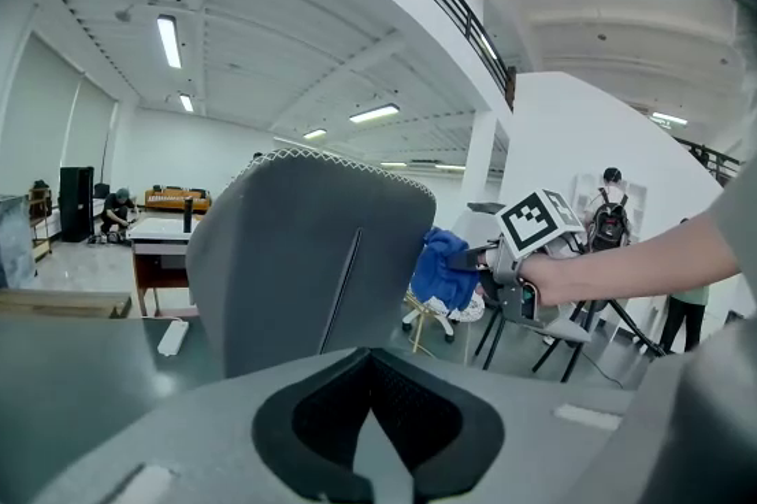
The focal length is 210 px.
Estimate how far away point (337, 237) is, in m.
0.263
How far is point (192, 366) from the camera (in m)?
0.668
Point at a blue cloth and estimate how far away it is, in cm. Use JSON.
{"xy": [442, 284], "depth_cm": 35.6}
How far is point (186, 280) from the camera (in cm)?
106.6
